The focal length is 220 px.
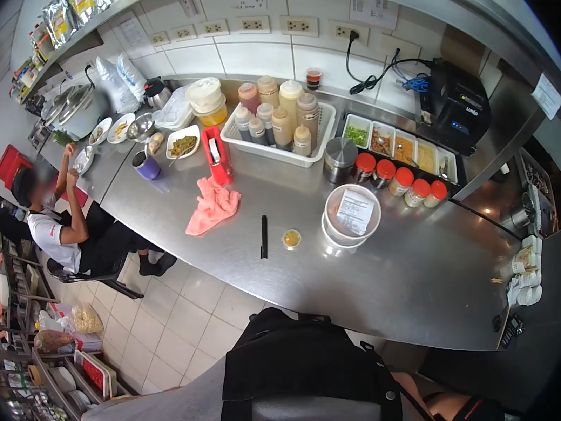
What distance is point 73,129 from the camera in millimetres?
886

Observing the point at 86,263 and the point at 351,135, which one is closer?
the point at 351,135

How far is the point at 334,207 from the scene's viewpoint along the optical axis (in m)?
0.498

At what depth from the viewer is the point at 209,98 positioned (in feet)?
2.275

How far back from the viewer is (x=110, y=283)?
3.514ft

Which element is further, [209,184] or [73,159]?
[73,159]

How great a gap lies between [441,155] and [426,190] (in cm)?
19.1

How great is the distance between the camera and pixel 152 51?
676 mm

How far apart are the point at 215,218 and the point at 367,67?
69.3cm

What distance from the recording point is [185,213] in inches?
27.13

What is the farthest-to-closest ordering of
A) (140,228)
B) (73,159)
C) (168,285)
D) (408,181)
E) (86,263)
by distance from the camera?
1. (168,285)
2. (86,263)
3. (73,159)
4. (140,228)
5. (408,181)

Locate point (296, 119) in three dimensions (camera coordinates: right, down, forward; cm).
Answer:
(5.3, -28.1, 62.4)

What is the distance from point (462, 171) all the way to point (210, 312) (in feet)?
5.363

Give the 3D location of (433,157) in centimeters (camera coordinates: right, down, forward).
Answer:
(55.6, -18.6, 61.8)

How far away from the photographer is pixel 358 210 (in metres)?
0.485

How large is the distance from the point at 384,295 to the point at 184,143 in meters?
0.919

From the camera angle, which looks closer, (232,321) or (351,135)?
(351,135)

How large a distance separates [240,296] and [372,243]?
1034mm

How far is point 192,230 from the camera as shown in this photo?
65.8 centimetres

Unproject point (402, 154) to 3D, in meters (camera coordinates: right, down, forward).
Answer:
(0.430, -0.191, 0.653)

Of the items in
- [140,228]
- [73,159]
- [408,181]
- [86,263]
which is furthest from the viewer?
[86,263]

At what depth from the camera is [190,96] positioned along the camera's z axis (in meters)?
0.696

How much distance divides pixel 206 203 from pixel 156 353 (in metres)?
1.524
